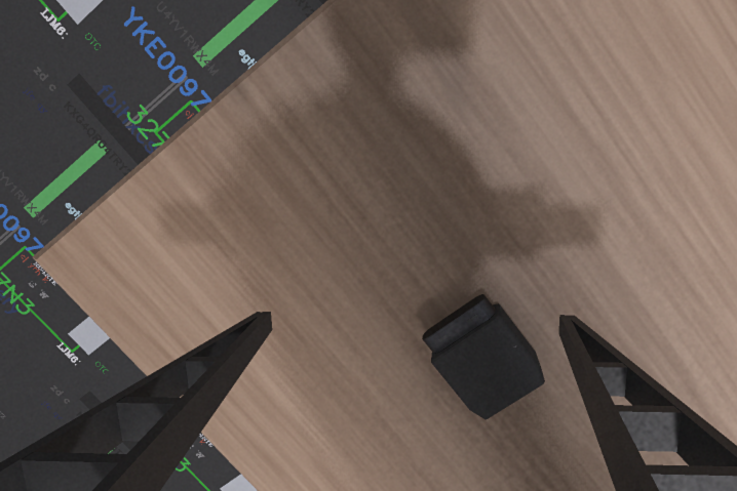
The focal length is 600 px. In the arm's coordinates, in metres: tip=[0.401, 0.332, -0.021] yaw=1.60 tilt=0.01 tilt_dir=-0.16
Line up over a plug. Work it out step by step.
Plug: at (483, 357)
Spot straight below the gripper: (428, 246)
Error right in the picture ≈ 0.018 m
Error up in the picture ≈ -0.034 m
Picture right, in the arm's axes = (cos(yaw), sin(yaw)) = (cos(1.60), sin(1.60)) = (-0.029, 1.000)
Picture up, in the arm's axes = (-sin(yaw), cos(yaw)) = (-1.000, -0.029)
Move = error right · picture right + error up · picture up = 0.018 · (-0.029, 1.000) + (-0.034) · (-1.000, -0.029) = (0.033, 0.019) m
Target = tip + move = (0.401, 0.332) + (0.033, 0.019) = (0.434, 0.351) m
Distance to move = √(0.033² + 0.019²) = 0.038 m
Already lined up (within 0.02 m)? 0.038 ≥ 0.02, so no
